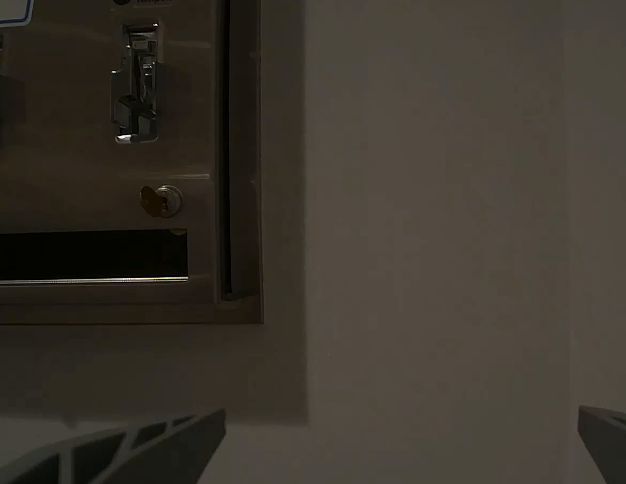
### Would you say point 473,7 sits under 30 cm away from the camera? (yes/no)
no

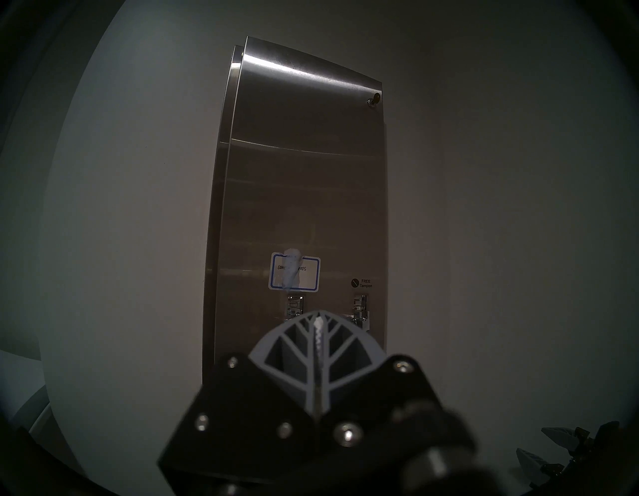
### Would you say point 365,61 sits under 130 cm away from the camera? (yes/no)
yes

